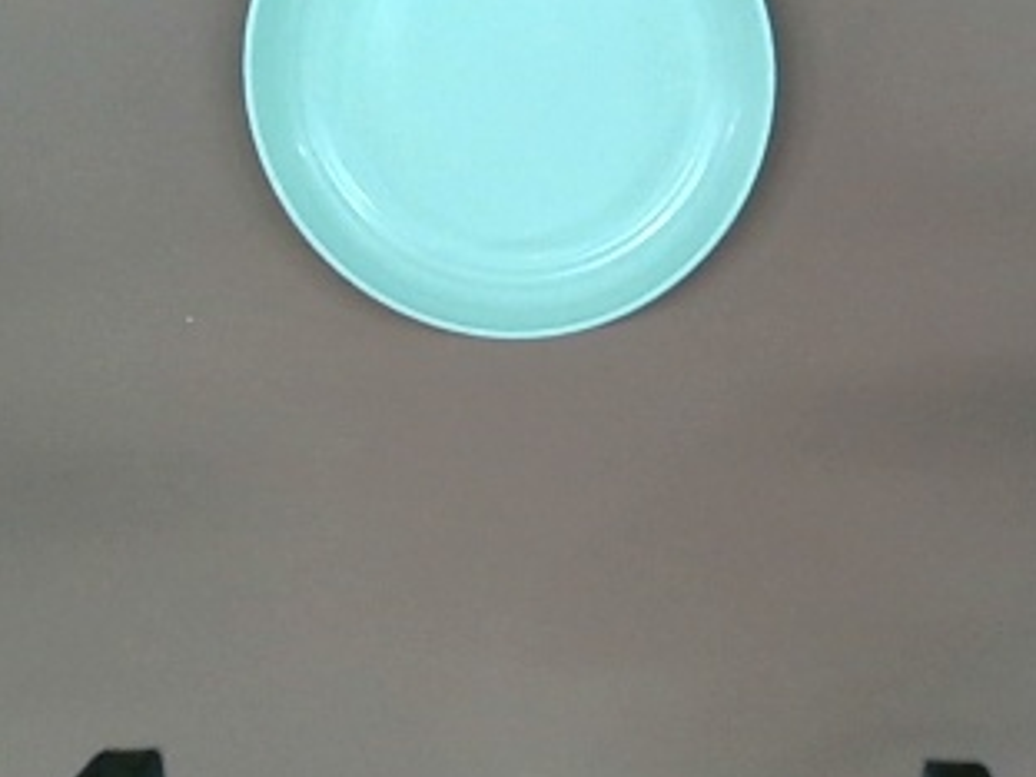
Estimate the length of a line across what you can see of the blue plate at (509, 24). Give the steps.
Physical size: about 19.6 cm
Opposite edges: (247, 71), (772, 71)
Size in the image = 772 - 247 = 525 px
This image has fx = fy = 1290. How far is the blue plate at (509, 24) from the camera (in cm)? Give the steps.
Distance = focal length * physical size / size in the image = 1290 * 19.6 / 525 = 48.2 cm
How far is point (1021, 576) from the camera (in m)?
0.578
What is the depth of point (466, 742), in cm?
60.0
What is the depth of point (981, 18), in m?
0.501
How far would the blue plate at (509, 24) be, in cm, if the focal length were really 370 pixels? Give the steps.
Distance = focal length * physical size / size in the image = 370 * 19.6 / 525 = 13.8 cm
